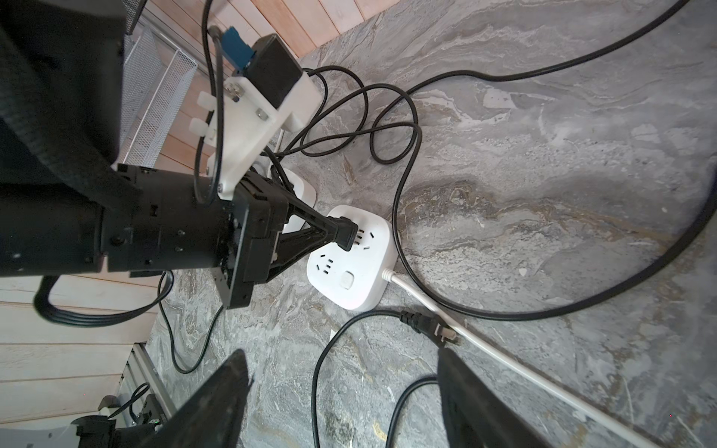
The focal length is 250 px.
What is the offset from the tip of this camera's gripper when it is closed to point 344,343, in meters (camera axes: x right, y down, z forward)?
(0.000, 0.076, 0.182)

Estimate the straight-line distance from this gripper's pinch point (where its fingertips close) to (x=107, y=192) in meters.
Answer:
0.123

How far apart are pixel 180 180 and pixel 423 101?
28.6 centimetres

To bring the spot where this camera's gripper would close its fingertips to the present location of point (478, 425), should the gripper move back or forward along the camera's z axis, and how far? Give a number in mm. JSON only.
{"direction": "back", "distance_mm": 22}

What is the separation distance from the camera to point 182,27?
0.624 meters

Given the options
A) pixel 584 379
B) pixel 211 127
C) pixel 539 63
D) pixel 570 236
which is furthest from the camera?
pixel 539 63

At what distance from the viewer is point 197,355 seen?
1.502ft

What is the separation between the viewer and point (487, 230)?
224 mm

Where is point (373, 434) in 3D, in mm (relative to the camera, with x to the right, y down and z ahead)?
(28, 183, 230)

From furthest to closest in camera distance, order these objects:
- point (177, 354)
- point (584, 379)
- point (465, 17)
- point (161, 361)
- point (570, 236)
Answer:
point (161, 361) → point (177, 354) → point (465, 17) → point (570, 236) → point (584, 379)

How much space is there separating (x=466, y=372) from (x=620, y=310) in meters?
0.161

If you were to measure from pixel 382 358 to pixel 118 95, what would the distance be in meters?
0.260

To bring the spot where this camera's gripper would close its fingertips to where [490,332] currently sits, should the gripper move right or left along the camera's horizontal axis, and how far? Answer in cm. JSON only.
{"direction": "right", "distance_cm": 11.6}

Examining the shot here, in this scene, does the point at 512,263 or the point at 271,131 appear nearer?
the point at 271,131

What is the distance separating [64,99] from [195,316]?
51.7cm

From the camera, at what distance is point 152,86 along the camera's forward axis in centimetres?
58.6

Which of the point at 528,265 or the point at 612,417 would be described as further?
the point at 528,265

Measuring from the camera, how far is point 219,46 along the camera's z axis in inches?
5.06

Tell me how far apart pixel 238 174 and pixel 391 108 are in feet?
0.881

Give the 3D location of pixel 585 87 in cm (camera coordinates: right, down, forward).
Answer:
(20.3, -10.4, 21.0)

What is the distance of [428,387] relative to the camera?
0.704 ft

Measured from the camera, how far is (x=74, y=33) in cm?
7.7

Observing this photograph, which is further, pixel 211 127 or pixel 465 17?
pixel 465 17

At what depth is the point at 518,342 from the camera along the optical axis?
0.187m

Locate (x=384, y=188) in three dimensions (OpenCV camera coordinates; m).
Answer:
(0.050, -0.038, 0.311)

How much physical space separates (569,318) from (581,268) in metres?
0.034

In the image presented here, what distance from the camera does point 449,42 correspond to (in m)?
0.319
